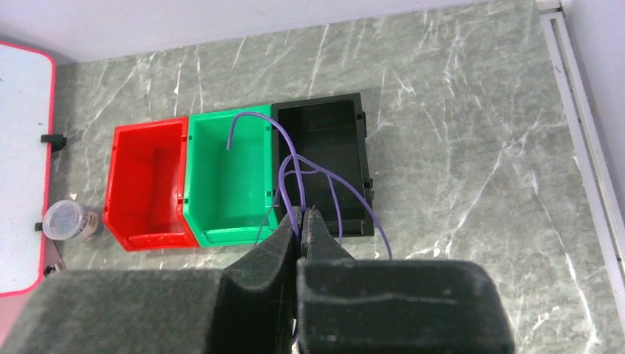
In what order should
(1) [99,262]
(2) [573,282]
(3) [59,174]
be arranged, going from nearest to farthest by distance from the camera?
(2) [573,282], (1) [99,262], (3) [59,174]

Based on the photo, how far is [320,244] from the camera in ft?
0.32

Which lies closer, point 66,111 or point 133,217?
point 133,217

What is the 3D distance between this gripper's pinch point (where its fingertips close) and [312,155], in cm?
34.1

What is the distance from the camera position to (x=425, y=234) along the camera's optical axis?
0.43m

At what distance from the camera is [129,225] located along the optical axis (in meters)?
0.46

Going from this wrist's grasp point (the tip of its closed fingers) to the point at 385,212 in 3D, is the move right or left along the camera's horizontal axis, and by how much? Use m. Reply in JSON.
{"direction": "right", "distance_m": 0.100}

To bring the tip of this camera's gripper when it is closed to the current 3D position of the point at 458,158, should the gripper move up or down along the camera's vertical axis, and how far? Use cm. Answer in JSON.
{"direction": "up", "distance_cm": 4.3}

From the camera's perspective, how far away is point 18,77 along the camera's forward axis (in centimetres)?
54.3

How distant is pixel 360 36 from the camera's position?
52.9cm

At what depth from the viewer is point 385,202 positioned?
1.482 feet

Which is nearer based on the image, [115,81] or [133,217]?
[133,217]

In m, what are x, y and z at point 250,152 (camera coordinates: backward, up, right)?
(-0.504, 0.036, -0.107)

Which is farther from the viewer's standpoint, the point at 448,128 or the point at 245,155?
the point at 245,155

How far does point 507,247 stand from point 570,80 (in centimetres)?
26.1

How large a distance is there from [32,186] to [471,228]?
2.214ft

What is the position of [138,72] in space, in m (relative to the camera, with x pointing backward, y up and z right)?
(-0.593, 0.192, -0.337)

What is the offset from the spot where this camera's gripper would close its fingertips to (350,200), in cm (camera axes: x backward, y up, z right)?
(-30.7, -1.8, 5.2)

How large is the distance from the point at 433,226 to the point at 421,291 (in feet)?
1.41

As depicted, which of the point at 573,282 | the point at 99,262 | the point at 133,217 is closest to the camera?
the point at 573,282

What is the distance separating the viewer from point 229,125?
46.4 centimetres

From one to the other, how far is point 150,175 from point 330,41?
37.1cm

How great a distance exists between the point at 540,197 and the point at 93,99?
0.76 metres

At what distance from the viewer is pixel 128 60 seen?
0.60m

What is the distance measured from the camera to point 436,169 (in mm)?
451

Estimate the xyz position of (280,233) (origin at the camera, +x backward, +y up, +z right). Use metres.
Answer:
(-0.107, -0.019, -0.013)

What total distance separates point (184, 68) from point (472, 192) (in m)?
0.52
